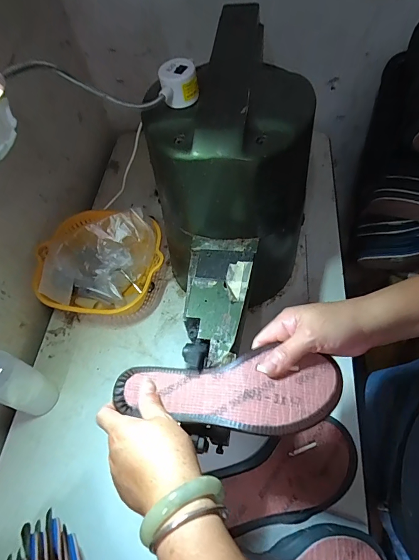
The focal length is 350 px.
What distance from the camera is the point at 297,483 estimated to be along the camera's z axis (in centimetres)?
45.6

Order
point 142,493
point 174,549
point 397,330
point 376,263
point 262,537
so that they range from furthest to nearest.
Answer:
point 376,263, point 262,537, point 397,330, point 142,493, point 174,549

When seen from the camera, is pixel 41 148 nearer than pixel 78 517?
No

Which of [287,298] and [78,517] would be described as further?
[287,298]

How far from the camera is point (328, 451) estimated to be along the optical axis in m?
0.474

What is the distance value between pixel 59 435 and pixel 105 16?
73.0cm

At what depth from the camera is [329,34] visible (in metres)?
0.596

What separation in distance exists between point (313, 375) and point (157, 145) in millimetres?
292

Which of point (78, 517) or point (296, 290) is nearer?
point (78, 517)

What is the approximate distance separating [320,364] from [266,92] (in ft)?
0.950

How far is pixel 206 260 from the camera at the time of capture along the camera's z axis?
445 mm

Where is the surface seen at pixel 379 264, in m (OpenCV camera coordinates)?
(0.336, -0.030, 0.690)

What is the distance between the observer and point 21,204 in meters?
0.576

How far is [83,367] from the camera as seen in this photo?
0.576 meters

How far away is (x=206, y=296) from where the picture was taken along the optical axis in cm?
41.8

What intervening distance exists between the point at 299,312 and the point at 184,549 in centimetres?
21.6

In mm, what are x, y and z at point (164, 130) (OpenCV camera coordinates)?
(-48, -160, 375)

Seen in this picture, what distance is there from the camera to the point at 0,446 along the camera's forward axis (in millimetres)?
535

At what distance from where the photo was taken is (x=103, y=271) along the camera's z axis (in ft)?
2.035

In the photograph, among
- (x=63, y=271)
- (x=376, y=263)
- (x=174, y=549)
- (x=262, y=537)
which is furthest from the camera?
(x=376, y=263)

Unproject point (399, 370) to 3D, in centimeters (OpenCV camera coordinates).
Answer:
(29.6, 14.0, 54.6)

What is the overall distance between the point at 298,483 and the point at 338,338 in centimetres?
24.4
